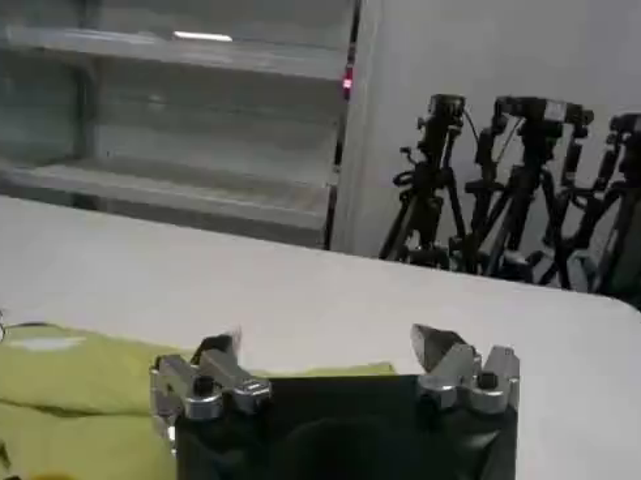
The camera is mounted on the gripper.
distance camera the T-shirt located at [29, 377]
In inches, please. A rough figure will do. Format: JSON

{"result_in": 12}

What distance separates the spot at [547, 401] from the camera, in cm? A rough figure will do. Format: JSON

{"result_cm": 38}

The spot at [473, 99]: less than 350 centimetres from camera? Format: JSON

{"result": true}

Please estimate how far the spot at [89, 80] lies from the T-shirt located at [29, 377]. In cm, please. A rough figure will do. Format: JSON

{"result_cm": 140}

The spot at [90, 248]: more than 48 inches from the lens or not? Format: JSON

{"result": false}

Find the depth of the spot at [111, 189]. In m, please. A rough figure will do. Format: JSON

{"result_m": 1.15}

